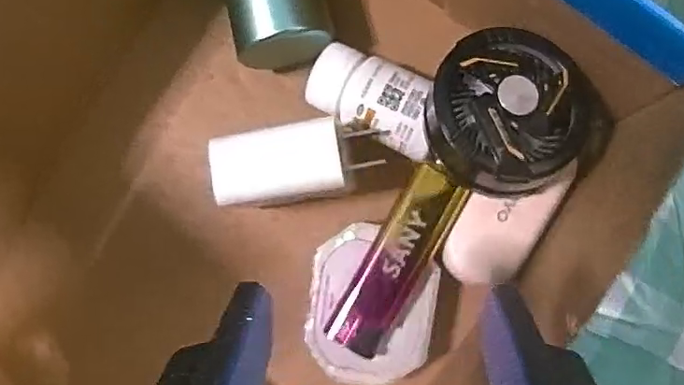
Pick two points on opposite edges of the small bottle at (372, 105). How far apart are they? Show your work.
True size ~ 3.0 cm
Endpoints: (362, 129), (392, 63)
Apparent size = sqrt((392 - 362)**2 + (129 - 63)**2) = 72 px
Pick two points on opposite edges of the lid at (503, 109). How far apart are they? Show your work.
True size ~ 5.7 cm
Endpoints: (449, 55), (563, 169)
Apparent size = sqrt((563 - 449)**2 + (169 - 55)**2) = 161 px
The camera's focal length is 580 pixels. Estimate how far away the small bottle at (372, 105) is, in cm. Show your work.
Distance from the camera = focal length * true size / apparent size = 580 * 3.0 / 72 = 24.2 cm
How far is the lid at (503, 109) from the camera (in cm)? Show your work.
Distance from the camera = focal length * true size / apparent size = 580 * 5.7 / 161 = 20.5 cm
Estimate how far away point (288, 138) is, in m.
0.211
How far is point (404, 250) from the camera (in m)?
0.220
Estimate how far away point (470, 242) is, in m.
0.223
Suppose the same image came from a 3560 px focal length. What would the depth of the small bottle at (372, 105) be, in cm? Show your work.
Distance from the camera = focal length * true size / apparent size = 3560 * 3.0 / 72 = 148.3 cm
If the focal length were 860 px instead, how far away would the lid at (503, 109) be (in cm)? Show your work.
Distance from the camera = focal length * true size / apparent size = 860 * 5.7 / 161 = 30.4 cm
